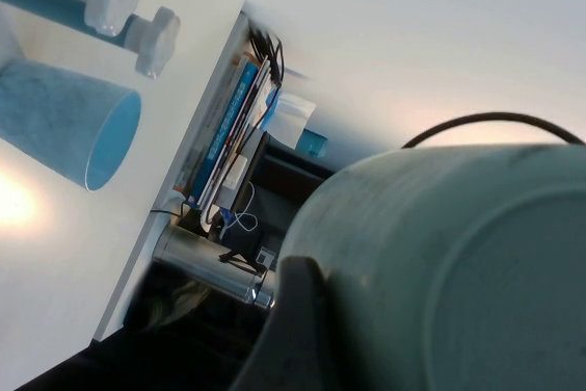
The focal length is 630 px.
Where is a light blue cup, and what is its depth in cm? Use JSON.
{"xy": [70, 120], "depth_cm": 29.9}
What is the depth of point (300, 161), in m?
0.963
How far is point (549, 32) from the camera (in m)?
0.444
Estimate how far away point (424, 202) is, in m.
0.089
